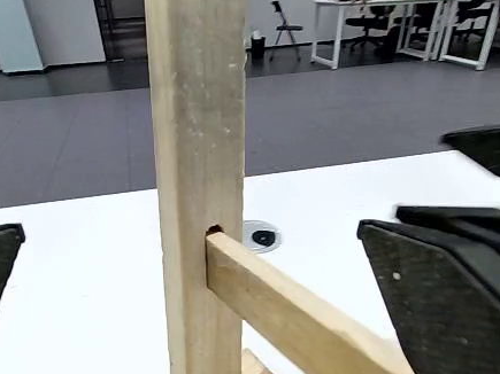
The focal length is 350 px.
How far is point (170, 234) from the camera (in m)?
0.151
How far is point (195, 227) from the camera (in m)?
0.150
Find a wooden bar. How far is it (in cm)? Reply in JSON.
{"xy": [195, 21], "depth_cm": 11.9}
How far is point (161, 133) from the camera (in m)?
0.135
